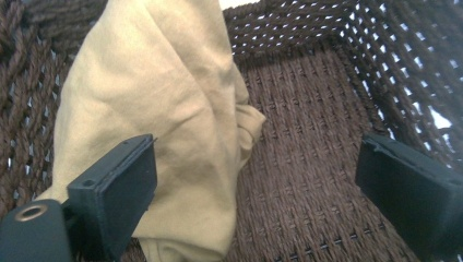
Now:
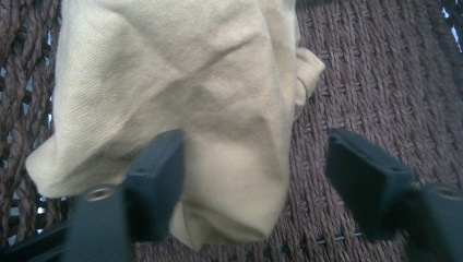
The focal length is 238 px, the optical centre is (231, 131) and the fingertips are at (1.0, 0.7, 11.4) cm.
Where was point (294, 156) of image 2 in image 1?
[251, 190]
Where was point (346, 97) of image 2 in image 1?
[290, 138]
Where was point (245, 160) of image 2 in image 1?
[203, 198]
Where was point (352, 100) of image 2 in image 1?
[295, 140]
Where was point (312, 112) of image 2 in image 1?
[265, 152]
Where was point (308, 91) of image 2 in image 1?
[254, 137]
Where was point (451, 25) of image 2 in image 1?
[362, 79]
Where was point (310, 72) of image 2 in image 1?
[253, 124]
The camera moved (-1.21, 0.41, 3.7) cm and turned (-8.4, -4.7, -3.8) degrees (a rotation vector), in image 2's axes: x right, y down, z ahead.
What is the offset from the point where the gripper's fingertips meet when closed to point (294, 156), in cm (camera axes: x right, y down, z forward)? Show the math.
Same point in image 1: (251, 190)
Lens distortion: small
Without the rotation = (251, 190) rotated by (8.4, 4.7, 3.8) degrees = (267, 156)
Parallax in x = 267 − 294 = -27 px
Pixels from centre = 267 − 231 = 36 px
Depth = (focal length × move right − pixels from centre × move ahead) / parallax = (238 × (-1.21) − 36 × 3.7) / (-27) = (-287.98 − 133.2) / (-27) = -421.18 / (-27) = 15.6 cm
Right of the camera = (x − centre x) × depth / focal length = (294 − 231) × 15.6 / 238 = 4.1 cm
Down from the camera = (y − centre y) × depth / focal length = (156 − 131) × 15.6 / 238 = 1.6 cm
From the fingertips = (right, down, depth) − fingertips = (4.1, 1.6, 15.6) − (1.0, 0.7, 11.4) = (3.1, 0.9, 4.2) cm
Between the fingers? no
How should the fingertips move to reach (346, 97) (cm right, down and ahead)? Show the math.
Same point in image 1: (290, 138)
Lens distortion: small
Without the rotation = (290, 138) rotated by (8.4, 4.7, 3.8) degrees = (312, 107)
Parallax in x = 312 − 346 = -34 px
Pixels from centre = 312 − 231 = 81 px
Depth = (focal length × move right − pixels from centre × move ahead) / parallax = (238 × (-1.21) − 81 × 3.7) / (-34) = (-287.98 − 299.7) / (-34) = -587.68 / (-34) = 17.3 cm
Right of the camera = (x − centre x) × depth / focal length = (346 − 231) × 17.3 / 238 = 8.4 cm
Down from the camera = (y − centre y) × depth / focal length = (97 − 131) × 17.3 / 238 = -2.5 cm
From the fingertips = (right, down, depth) − fingertips = (8.4, -2.5, 17.3) − (1.0, 0.7, 11.4) = (7.4, -3.2, 5.9) cm
Between the fingers? no
